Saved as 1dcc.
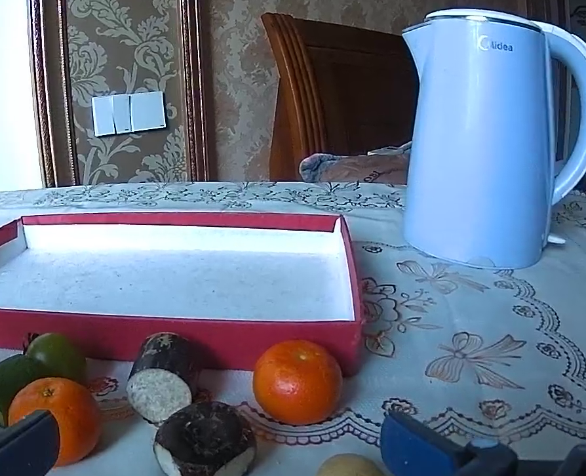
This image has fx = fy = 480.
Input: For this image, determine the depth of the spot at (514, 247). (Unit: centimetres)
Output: 42.2
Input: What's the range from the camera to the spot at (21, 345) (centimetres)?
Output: 26.2
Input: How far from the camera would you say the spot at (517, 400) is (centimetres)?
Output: 23.4
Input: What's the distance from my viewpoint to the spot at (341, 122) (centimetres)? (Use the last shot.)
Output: 138.6
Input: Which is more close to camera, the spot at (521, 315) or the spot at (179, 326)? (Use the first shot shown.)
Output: spot at (179, 326)
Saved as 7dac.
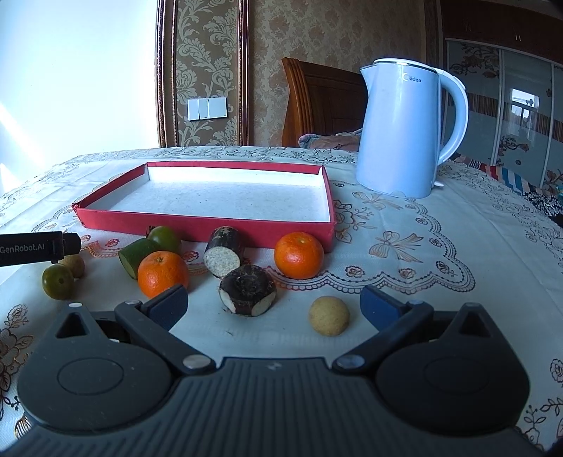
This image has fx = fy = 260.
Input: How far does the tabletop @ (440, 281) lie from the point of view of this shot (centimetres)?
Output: 20.7
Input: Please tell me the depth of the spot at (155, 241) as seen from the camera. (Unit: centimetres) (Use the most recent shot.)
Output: 22.5
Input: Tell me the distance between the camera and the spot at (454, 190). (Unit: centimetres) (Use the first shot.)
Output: 42.6
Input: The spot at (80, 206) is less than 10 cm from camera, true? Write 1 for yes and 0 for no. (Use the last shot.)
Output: 0
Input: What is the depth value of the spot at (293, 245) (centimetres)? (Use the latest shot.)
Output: 21.5
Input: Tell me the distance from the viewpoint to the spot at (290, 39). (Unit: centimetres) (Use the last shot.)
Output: 113.4
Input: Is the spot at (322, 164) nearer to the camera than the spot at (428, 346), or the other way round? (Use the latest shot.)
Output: spot at (428, 346)
